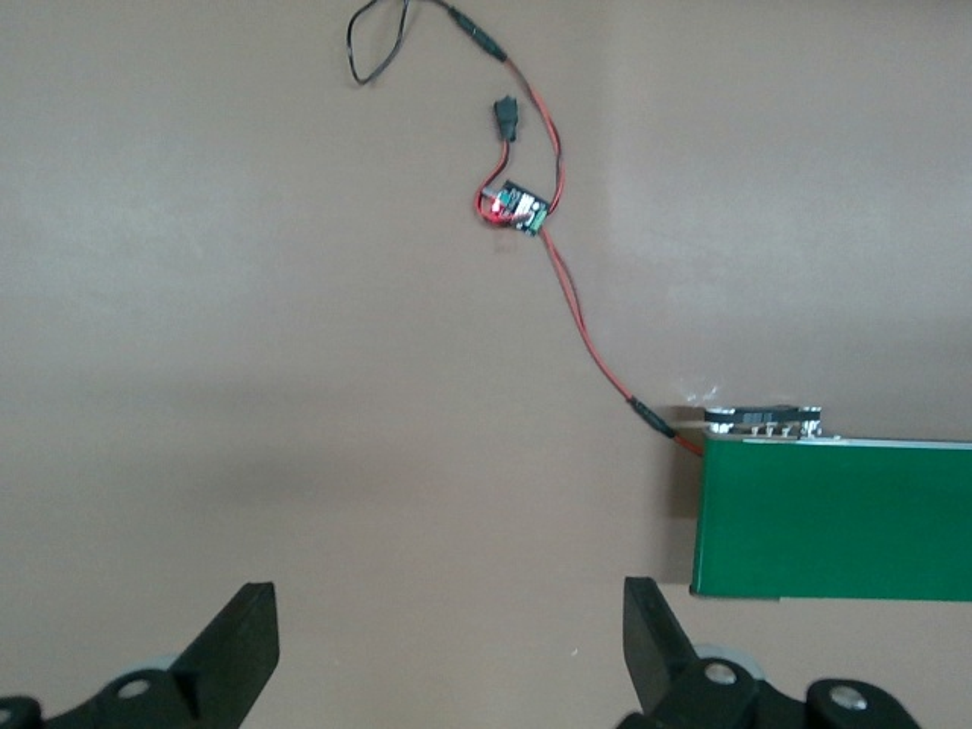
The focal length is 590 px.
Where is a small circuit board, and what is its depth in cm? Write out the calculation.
Location: (514, 201)
Edges: (495, 194), (542, 221)
Apparent size = √((542 - 495)² + (221 - 194)²) = 54 px
Physical size ≈ 5.2 cm
Distance from the camera = focal length · physical size / apparent size = 590 · 5.2 / 54 = 56.8 cm
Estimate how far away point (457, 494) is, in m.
0.600
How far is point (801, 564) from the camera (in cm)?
54.2
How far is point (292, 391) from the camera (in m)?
0.584
